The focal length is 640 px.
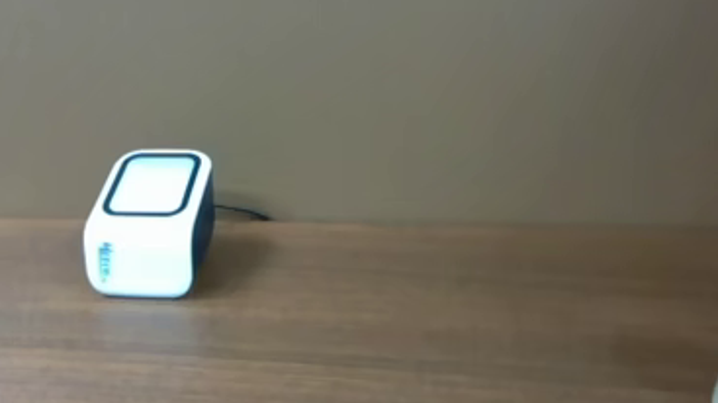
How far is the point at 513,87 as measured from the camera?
597 mm

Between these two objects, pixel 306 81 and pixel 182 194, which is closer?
pixel 182 194

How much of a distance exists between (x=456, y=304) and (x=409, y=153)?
0.573ft

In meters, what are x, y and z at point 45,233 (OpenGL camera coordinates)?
(-0.320, -0.032, -0.617)

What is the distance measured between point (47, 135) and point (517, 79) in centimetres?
45.8

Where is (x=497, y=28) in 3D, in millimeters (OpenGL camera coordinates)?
(119, 150, -577)

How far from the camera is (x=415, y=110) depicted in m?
0.606

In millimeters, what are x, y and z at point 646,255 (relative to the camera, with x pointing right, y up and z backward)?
(251, -48, -585)

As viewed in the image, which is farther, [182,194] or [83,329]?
[182,194]

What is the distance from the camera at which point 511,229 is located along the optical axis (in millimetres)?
637

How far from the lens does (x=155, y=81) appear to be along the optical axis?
59.6cm

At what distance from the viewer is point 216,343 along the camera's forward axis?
447 millimetres

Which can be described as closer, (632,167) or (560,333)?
(560,333)

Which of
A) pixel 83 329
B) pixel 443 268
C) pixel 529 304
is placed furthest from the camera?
pixel 443 268

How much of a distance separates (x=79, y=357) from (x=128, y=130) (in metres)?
0.265

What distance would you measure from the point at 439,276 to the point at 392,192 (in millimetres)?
122

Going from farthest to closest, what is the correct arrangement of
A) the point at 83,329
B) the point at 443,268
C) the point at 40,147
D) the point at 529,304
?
the point at 40,147, the point at 443,268, the point at 529,304, the point at 83,329

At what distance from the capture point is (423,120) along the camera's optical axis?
1.997 feet

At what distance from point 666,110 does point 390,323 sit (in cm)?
33.0

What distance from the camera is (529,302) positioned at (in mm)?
510

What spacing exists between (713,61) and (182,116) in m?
0.477

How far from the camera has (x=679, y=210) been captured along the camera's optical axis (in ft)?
2.102

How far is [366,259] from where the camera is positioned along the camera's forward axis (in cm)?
57.4
